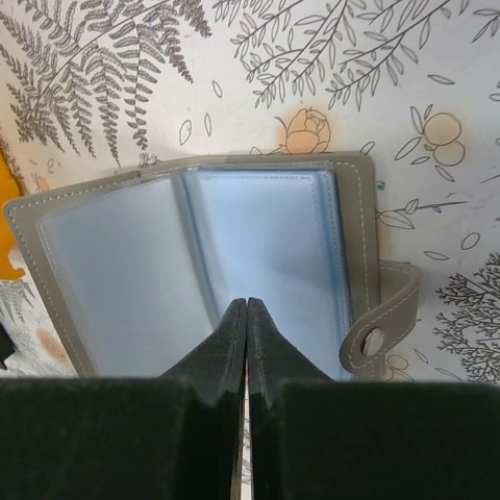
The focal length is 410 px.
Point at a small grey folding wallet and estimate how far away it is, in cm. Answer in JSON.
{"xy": [141, 257], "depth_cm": 17.9}
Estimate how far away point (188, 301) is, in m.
0.20
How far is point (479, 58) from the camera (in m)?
0.11
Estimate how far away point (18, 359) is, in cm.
46.1
